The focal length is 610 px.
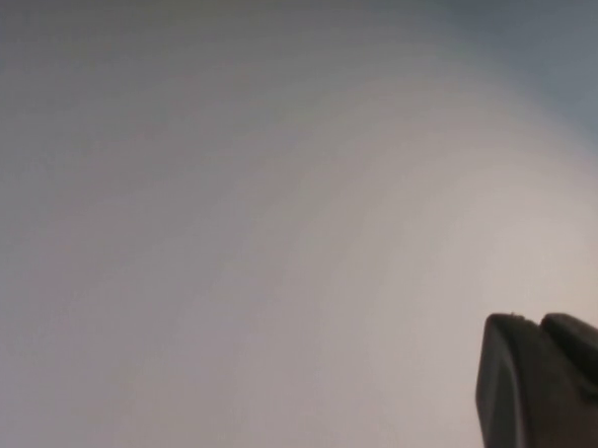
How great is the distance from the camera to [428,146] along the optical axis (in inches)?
29.45

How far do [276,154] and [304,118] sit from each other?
0.207 feet

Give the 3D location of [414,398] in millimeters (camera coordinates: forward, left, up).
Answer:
(620, -116, -176)

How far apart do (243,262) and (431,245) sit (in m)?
0.22

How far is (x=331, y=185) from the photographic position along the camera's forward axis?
68.1 cm

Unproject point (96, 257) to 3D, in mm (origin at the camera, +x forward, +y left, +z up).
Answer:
(565, 186, -31)

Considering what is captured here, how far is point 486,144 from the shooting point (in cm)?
78.1

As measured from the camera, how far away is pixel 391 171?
0.72 meters

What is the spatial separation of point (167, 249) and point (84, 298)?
0.09 metres

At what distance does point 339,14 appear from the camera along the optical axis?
776 millimetres

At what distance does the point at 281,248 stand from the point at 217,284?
3.11 inches

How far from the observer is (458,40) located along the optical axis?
832mm

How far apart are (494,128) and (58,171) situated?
0.53 metres

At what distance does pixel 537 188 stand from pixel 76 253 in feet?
1.82

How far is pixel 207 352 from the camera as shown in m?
0.57

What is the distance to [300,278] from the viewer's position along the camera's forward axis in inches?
24.67

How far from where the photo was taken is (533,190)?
0.78 m

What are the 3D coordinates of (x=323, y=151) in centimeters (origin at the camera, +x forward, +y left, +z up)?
(69.4, -2.8, 8.2)
